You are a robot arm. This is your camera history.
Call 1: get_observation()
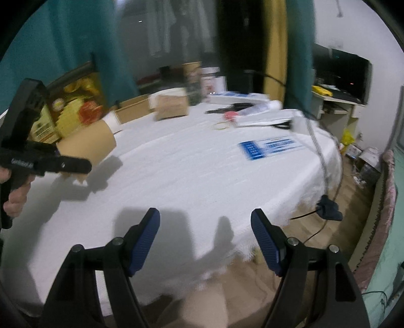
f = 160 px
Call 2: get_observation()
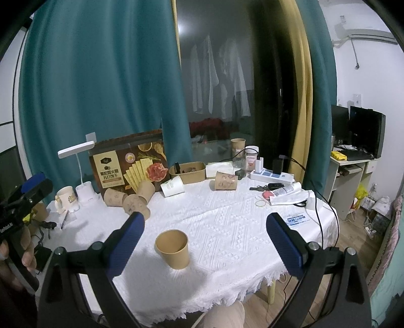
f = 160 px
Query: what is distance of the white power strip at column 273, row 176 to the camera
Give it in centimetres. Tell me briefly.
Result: Looks like 62.1 cm.
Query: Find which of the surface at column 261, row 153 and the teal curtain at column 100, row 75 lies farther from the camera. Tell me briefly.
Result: The surface at column 261, row 153, I'd say.
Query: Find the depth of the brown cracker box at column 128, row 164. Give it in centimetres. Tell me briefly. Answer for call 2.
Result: The camera is 57.8 cm from the brown cracker box at column 128, row 164.
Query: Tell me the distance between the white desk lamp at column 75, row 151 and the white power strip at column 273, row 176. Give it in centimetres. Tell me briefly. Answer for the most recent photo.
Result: roughly 79.8 cm
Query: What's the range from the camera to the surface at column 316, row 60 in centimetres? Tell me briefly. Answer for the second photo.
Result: Maybe 63.2 cm.
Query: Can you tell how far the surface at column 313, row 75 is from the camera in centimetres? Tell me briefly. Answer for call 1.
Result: The depth is 62.8 cm.
